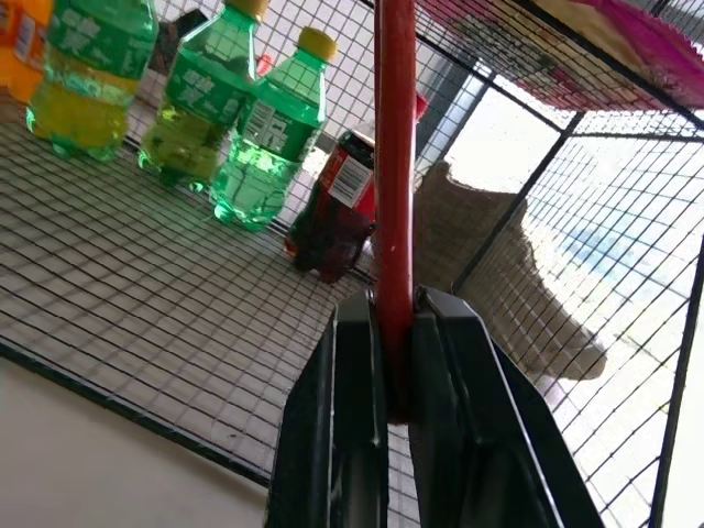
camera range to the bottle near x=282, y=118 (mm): 296
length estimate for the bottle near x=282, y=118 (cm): 14.5
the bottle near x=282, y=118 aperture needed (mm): 54
